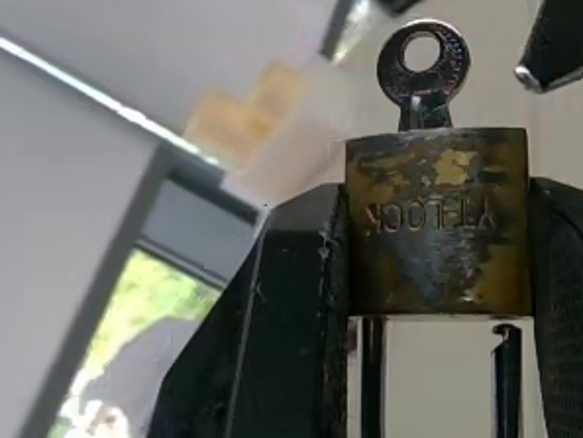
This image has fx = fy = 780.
Comparing point (481, 293) with point (42, 321), the nearer to the camera is point (481, 293).
Comparing point (401, 75) with point (114, 380), the nearer to the camera is point (401, 75).
The Euclidean distance from point (114, 380) to point (413, 220) measures 0.442 meters.
The distance from point (42, 321) to point (481, 293) is 0.723 meters.
The vector from point (417, 289) to point (401, 75) has a length of 0.029 meters.
From the viewpoint of this photo, point (417, 289) is 0.094 meters away.
